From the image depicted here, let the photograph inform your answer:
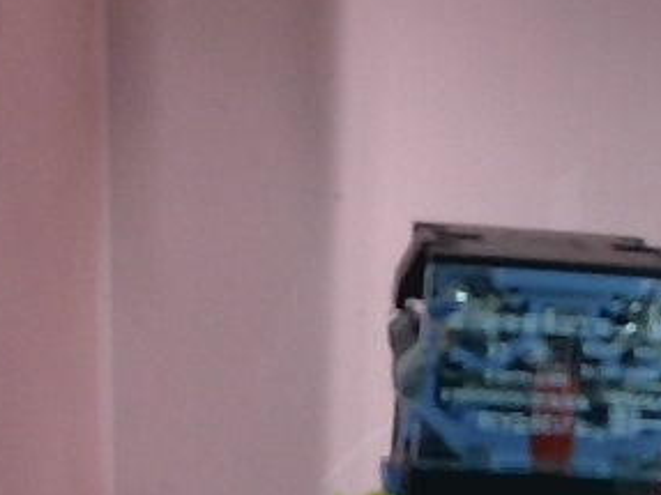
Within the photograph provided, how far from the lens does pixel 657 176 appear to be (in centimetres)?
25.3

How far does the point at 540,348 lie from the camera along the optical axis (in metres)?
0.128

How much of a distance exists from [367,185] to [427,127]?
0.020 m

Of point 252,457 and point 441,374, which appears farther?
point 252,457

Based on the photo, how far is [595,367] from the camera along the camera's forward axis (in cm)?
12.8

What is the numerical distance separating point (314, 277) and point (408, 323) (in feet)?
0.391

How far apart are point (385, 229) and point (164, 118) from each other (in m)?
0.058

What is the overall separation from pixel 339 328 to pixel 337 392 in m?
0.016

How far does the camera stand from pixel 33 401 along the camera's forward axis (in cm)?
23.8

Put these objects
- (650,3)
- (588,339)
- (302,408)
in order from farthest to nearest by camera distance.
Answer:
(302,408), (650,3), (588,339)

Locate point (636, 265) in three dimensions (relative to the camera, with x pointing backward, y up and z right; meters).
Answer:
(-0.130, -0.002, 0.038)

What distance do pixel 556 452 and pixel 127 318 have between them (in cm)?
15.8

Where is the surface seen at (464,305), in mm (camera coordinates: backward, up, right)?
(-130, -7, 16)

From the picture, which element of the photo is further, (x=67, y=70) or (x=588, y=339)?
(x=67, y=70)

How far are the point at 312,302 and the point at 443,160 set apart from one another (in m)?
0.047

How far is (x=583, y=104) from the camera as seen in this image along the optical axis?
25.0cm

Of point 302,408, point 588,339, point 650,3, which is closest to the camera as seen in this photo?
point 588,339

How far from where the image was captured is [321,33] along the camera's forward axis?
0.814 feet

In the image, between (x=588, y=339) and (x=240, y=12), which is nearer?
(x=588, y=339)

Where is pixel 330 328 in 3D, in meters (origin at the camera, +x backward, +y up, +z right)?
(-0.263, -0.020, 0.000)

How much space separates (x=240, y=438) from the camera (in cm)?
27.0

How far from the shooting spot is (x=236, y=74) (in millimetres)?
251

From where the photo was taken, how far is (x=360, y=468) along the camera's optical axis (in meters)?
0.269
